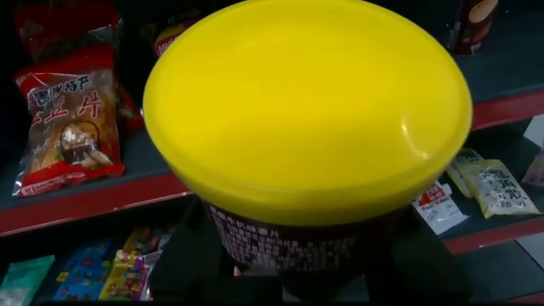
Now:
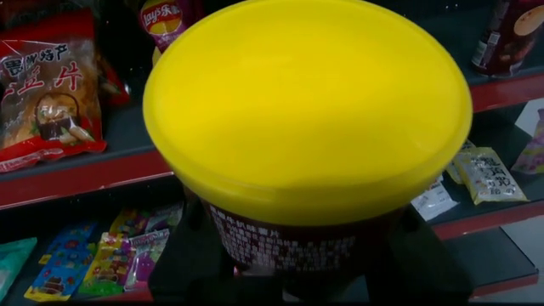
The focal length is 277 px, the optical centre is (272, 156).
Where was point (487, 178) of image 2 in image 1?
[497, 191]
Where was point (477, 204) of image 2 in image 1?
[488, 217]
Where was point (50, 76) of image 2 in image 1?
[74, 105]
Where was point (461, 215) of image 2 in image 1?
[472, 229]
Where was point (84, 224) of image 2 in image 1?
[99, 242]
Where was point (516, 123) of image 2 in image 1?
[525, 135]
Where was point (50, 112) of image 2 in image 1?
[73, 138]
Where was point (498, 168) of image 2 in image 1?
[508, 181]
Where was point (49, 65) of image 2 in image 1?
[73, 95]
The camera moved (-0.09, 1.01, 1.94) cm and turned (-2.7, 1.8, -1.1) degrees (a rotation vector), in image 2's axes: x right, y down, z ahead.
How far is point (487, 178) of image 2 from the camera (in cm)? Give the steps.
In image 1: (497, 191)
Lens distortion: small
Corrected for the turn = (497, 191) rotated by (2.7, -1.8, 1.1) degrees = (481, 181)
Parallax in x = 481 − 487 = -6 px, too small to triangulate
Depth ≈ 73.8 cm
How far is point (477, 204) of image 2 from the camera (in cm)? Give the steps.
In image 1: (488, 217)
Lens distortion: small
Corrected for the turn = (488, 217) rotated by (2.7, -1.8, 1.1) degrees = (471, 206)
Parallax in x = 471 − 477 = -6 px, too small to triangulate
Depth ≈ 71.4 cm
